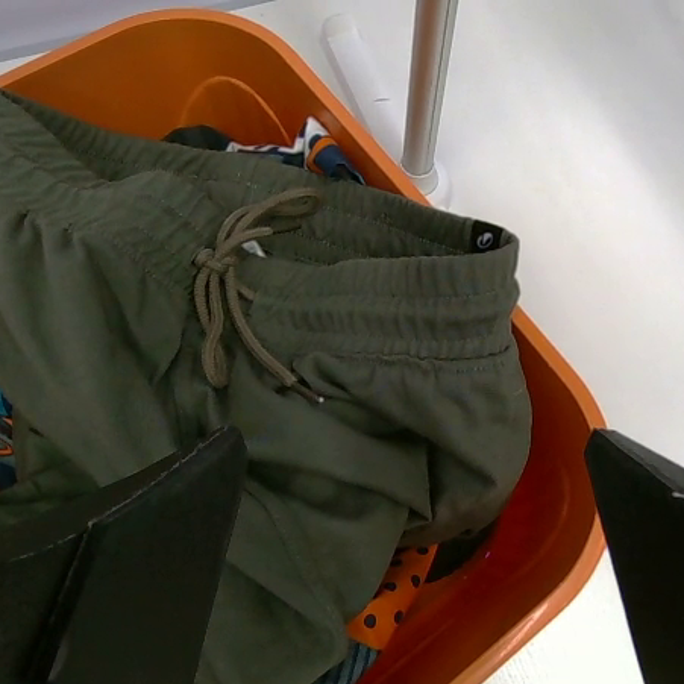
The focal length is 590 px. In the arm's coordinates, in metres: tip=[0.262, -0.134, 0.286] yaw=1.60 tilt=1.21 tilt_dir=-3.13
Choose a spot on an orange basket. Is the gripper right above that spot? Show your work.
Orange basket: at (129, 76)
Spot straight below the gripper: (407, 506)
Gap right in the picture ≈ -0.172 m
Gap up in the picture ≈ 0.247 m
Picture right, in the arm's axes = (cos(yaw), sin(yaw)) = (cos(1.60), sin(1.60)) = (-0.029, 1.000)
Picture up, in the arm's axes = (-sin(yaw), cos(yaw)) = (-1.000, -0.029)
Move = gap right × picture right + gap up × picture up = -0.172 × (-0.029, 1.000) + 0.247 × (-1.000, -0.029) = (-0.242, -0.179) m
Goal = tip + move = (0.262, -0.134) + (-0.242, -0.179) = (0.020, -0.313) m
Length of the move = √((-0.242)² + (-0.179)²) = 0.301 m
Lined up (within 0.02 m)? 0.301 ≥ 0.02, so no
